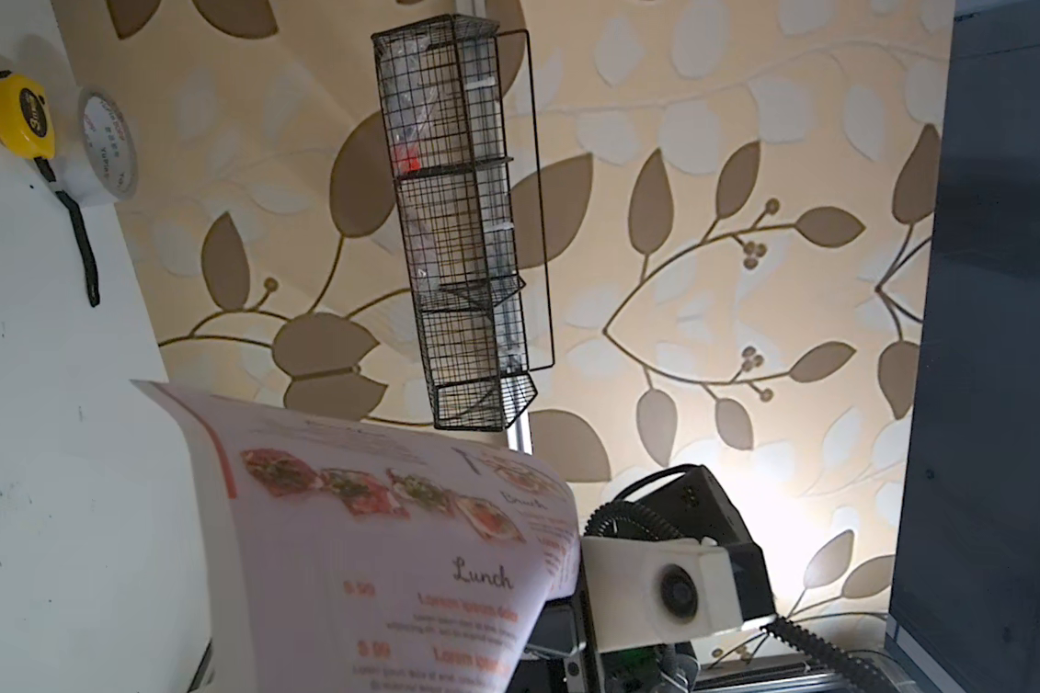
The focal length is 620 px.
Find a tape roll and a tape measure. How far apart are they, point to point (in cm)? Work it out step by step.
Tape roll: pixel (95, 162), depth ≈ 55.8 cm
Tape measure: pixel (21, 123), depth ≈ 49.0 cm
Offset in the image plane ≈ 2.1 cm
Depth offset = 55.8 - 49.0 = 6.8 cm
Straight-line distance = √(offset in the image plane² + depth offset²) = √(2.1² + 6.8²) = 7.1 cm
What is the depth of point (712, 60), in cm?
68.3
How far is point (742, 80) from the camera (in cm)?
69.0
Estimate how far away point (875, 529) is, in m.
0.89
